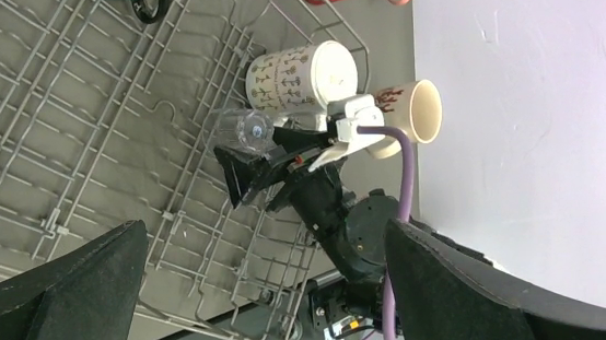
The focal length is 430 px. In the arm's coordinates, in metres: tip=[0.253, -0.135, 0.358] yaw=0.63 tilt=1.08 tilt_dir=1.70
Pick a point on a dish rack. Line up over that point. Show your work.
Dish rack: at (57, 127)
Going straight down, the gripper lands at: (30, 198)
Gap right in the image ~ 0.023 m
Gap up in the image ~ 0.070 m
Image right, in the arm's axes = (cos(yaw), sin(yaw)) = (cos(0.63), sin(0.63)) = (0.808, 0.589)
Image up, in the arm's axes = (-sin(yaw), cos(yaw)) = (-0.589, 0.808)
Move = gap right * image right + gap up * image up = 0.023 * (0.808, 0.589) + 0.070 * (-0.589, 0.808) = (-0.023, 0.070) m
New position = tip + move = (0.253, -0.135) + (-0.023, 0.070) = (0.230, -0.065) m
Length of the move = sqrt((-0.023)**2 + 0.070**2) = 0.074 m
Lined up to begin with (within 0.02 m)? 0.074 >= 0.02, so no
